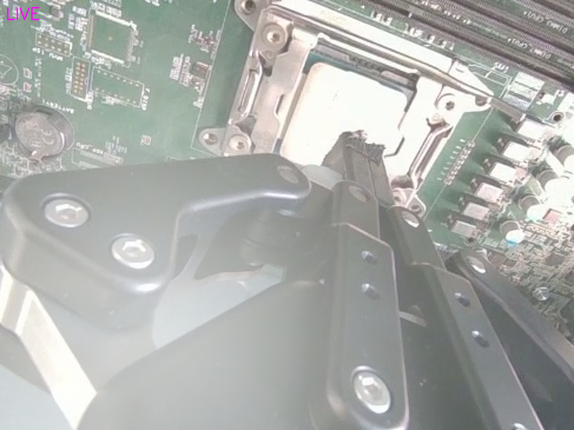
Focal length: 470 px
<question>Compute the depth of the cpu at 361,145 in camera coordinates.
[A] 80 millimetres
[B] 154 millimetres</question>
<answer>B</answer>
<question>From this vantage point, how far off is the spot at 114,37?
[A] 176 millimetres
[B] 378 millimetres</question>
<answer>A</answer>
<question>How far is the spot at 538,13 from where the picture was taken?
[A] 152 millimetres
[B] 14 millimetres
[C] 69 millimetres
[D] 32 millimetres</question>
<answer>A</answer>
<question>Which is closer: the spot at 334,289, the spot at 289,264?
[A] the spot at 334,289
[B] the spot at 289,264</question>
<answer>A</answer>
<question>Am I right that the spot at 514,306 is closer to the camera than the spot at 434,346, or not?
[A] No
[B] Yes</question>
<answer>A</answer>
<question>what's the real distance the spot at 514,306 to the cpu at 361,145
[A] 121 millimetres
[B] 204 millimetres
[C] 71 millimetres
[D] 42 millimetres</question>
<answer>C</answer>
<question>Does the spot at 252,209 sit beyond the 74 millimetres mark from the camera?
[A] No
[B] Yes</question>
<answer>B</answer>
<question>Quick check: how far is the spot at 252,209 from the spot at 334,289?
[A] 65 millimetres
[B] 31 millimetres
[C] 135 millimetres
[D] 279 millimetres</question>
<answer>B</answer>
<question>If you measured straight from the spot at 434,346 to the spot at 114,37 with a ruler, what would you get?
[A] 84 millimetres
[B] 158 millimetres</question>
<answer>B</answer>
